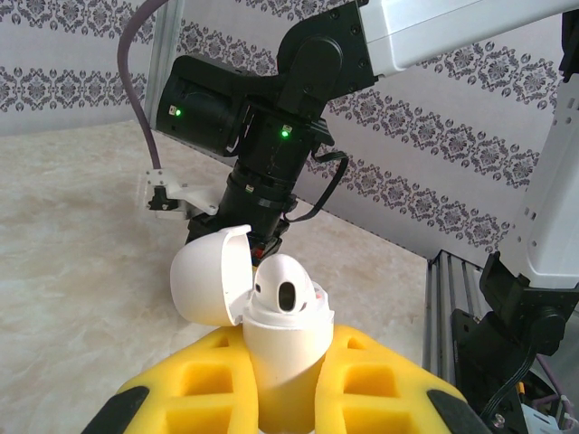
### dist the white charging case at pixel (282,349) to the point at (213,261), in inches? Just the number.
0.9

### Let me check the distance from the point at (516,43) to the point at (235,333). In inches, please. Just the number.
27.4

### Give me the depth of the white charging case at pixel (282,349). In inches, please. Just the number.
2.9

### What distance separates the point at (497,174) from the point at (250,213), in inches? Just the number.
21.3

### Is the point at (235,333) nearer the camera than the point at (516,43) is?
yes

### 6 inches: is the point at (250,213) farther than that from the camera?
yes

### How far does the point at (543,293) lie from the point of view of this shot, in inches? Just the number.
13.8

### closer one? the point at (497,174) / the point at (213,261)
point at (213,261)

